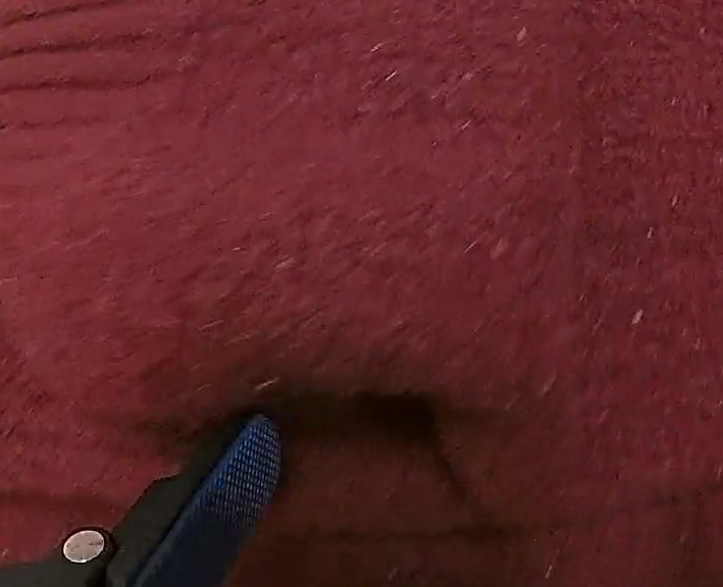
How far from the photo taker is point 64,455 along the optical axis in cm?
15.2

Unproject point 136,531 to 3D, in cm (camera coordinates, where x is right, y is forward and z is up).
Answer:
(-3.4, 8.1, -3.4)

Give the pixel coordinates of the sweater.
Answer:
[471, 174]

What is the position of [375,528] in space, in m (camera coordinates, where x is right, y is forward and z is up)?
(0.001, 0.142, -0.056)

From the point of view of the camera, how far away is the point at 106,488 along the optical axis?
15.0 centimetres

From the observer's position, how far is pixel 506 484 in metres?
0.139

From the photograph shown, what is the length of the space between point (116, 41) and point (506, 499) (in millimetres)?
150

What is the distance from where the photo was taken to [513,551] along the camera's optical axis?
13.9cm

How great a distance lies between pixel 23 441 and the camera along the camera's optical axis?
0.507 feet

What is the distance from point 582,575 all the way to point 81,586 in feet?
0.382

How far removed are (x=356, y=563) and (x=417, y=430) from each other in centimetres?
3.8

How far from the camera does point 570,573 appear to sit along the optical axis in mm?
137

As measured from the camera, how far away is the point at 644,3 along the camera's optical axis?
0.146 m

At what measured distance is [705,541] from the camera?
5.25 inches

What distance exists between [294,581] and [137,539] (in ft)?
0.249
